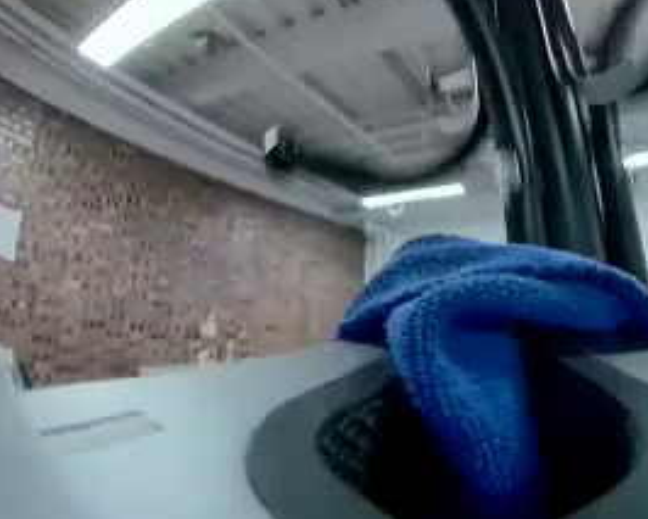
Query: What's the camera's distance to the point at 415,101? Tell me briefly.
Result: 10.1 feet, roughly.
Query: Give me the depth of the point at 186,261. Tell me briefly.
Result: I'd say 11.7 feet.
Query: I'm wondering how far the point at 252,18 is from the point at 186,261. Tell me briefly.
Result: About 7.0 feet apart.
Query: In terms of depth, which comes first from the camera: the point at 252,18 or the point at 164,159? Tell me briefly.
Result: The point at 252,18 is the nearer one.
Query: Quick one: depth of the point at 317,132? Tell me briefly.
Result: Around 12.7 feet.
Query: distance camera the point at 303,37
Tell me briefly.
Result: Close to 7.4 feet.
Query: Any idea how far the point at 303,37 is from the point at 451,101? Tell me briefly.
Result: The distance is about 3.9 feet.
Query: Is the point at 451,101 out past 16 feet from the camera?
Result: No
